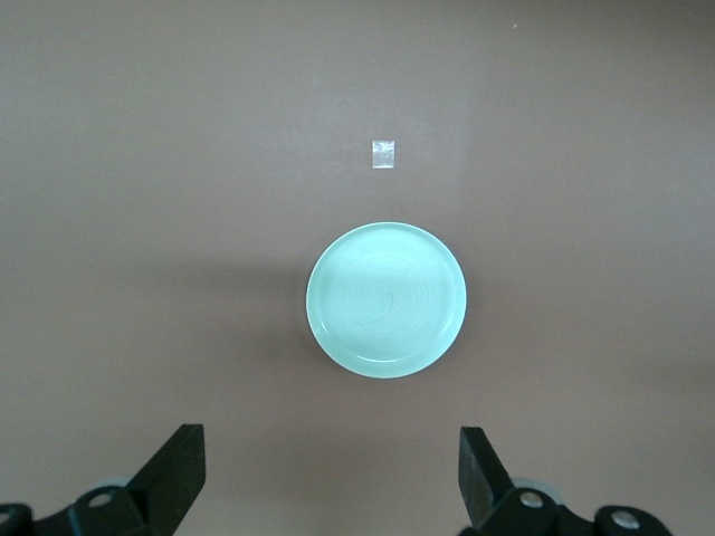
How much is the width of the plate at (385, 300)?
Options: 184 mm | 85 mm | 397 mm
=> 184 mm
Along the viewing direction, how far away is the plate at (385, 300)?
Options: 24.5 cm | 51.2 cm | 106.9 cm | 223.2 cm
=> 51.2 cm
